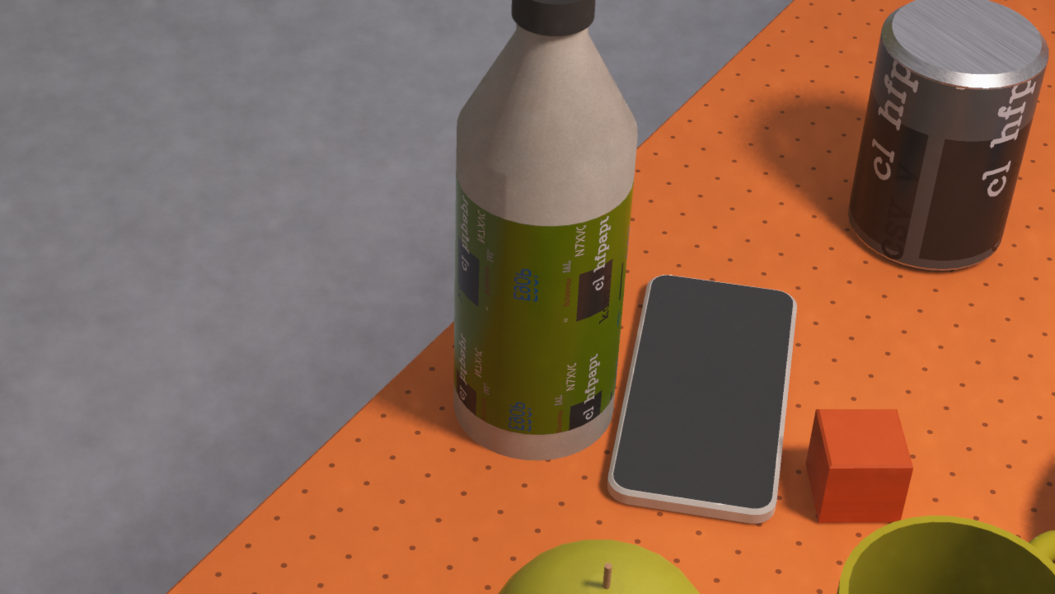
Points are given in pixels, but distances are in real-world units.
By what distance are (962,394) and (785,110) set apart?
0.221 meters

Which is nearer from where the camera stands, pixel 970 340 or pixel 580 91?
pixel 580 91

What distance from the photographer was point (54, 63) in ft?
7.933

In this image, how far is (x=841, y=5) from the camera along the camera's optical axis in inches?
40.96

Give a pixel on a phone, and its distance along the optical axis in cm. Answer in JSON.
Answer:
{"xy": [705, 400], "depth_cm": 77.5}

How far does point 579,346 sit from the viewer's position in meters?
0.720

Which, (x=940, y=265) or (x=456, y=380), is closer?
(x=456, y=380)

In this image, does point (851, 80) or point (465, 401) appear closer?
point (465, 401)

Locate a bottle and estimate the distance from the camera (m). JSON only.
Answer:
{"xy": [541, 238], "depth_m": 0.680}

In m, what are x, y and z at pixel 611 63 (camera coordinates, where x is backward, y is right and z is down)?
(-2.463, 0.113, -0.315)

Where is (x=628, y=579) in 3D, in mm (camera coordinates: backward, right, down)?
(-609, 34, 94)

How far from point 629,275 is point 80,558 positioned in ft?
3.499

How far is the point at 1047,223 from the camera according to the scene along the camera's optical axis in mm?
891

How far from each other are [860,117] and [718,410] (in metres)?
0.250

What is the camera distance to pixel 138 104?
235.2cm

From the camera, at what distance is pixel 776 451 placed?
2.471ft

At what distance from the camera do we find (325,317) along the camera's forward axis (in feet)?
6.719

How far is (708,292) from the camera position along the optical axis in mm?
830

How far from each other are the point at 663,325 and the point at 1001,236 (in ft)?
0.583
